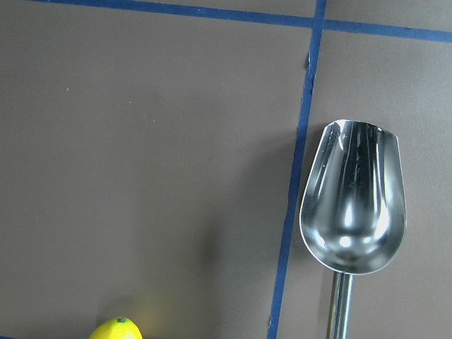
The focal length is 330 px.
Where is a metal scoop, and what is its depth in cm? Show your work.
Pixel: (352, 213)
Edge pixels: (301, 229), (405, 229)
Span in pixels = 405 - 301 = 104 px
True span ≈ 9.7 cm
Distance from the camera = focal length * true span / span in pixels = 330 * 9.7 / 104 = 30.8 cm
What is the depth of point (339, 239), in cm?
32.1
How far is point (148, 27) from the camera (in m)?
0.344
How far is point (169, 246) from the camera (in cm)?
36.2
